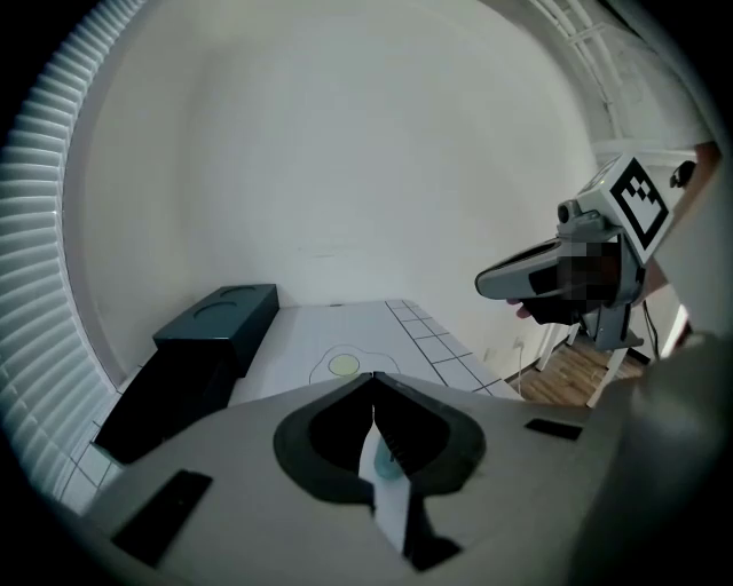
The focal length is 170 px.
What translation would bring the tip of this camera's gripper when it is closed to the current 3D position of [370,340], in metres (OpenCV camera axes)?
(-0.004, 0.036, 0.195)

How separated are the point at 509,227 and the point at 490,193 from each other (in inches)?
5.89

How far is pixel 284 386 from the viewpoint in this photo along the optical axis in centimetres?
19.6

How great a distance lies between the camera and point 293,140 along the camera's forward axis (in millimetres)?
300

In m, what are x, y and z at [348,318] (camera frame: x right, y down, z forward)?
(-0.043, 0.061, 0.375)

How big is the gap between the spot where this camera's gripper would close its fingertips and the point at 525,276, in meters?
0.14

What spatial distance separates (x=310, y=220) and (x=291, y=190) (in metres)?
0.08

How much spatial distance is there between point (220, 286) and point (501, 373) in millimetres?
1296

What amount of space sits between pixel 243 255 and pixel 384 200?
36.3 centimetres

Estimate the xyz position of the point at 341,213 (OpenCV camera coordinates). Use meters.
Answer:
(-0.062, -0.183, 0.383)

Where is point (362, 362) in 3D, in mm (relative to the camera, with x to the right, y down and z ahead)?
(-9, 108, 250)

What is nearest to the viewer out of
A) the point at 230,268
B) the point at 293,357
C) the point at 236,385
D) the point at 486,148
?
the point at 236,385

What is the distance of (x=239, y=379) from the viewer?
0.629ft

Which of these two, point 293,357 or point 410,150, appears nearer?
point 293,357

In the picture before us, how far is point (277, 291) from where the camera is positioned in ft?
1.31

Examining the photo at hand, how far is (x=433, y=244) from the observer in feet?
1.50

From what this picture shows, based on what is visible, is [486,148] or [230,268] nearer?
[230,268]

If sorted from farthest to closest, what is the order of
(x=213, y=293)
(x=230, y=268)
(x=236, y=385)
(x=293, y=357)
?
(x=230, y=268), (x=213, y=293), (x=293, y=357), (x=236, y=385)

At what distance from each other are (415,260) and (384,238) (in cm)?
10.6

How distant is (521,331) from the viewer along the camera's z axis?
71.7 cm

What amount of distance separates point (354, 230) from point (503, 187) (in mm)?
543

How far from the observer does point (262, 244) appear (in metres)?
0.36

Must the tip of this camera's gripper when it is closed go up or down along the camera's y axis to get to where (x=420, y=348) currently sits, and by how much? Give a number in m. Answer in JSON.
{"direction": "down", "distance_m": 0.045}

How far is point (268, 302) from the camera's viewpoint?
13.00 inches

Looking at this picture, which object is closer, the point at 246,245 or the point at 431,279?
the point at 246,245

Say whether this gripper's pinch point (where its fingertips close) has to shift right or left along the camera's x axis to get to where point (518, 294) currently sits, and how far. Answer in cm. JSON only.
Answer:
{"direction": "right", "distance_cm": 11.7}

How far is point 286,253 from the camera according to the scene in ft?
1.24
